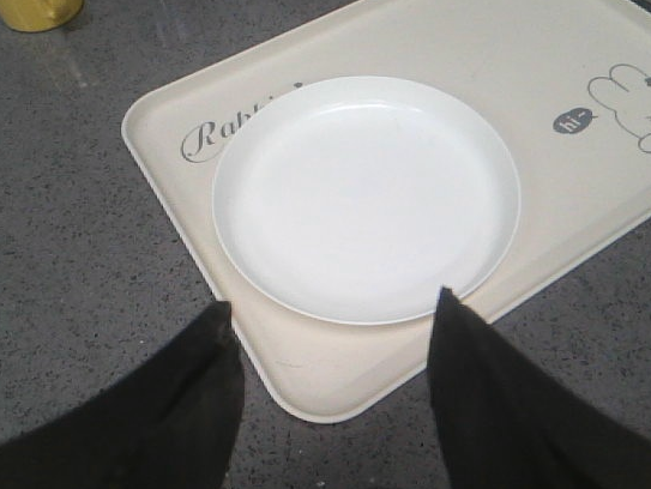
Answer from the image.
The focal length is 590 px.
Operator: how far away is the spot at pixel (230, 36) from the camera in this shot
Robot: about 46.2 cm
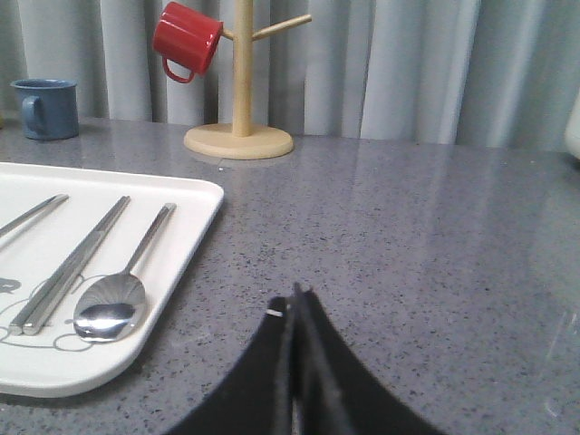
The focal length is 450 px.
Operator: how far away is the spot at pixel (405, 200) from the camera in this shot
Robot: about 45.7 cm
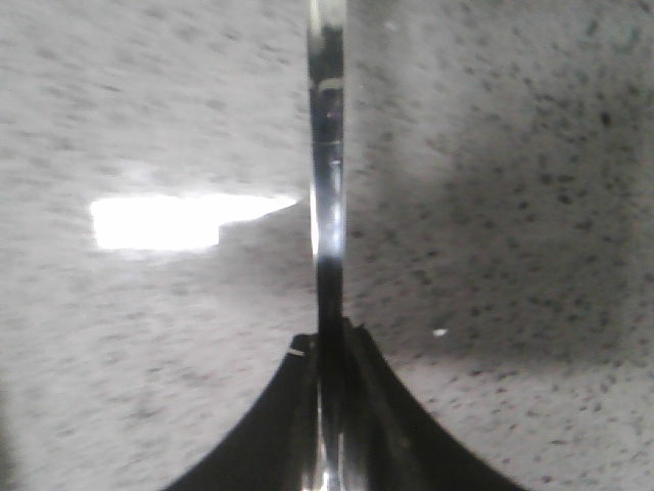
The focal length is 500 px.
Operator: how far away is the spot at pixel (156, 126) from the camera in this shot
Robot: about 13.4 cm
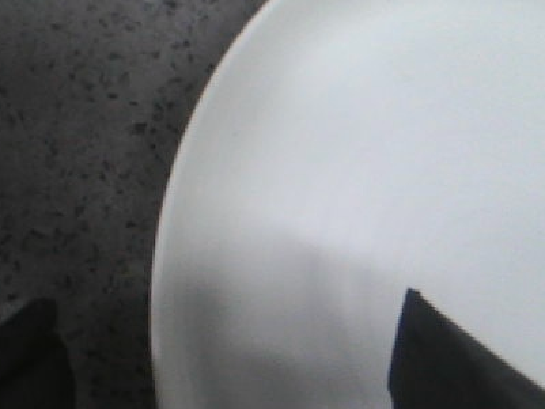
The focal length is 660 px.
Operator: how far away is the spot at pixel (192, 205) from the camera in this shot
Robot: about 12.9 cm
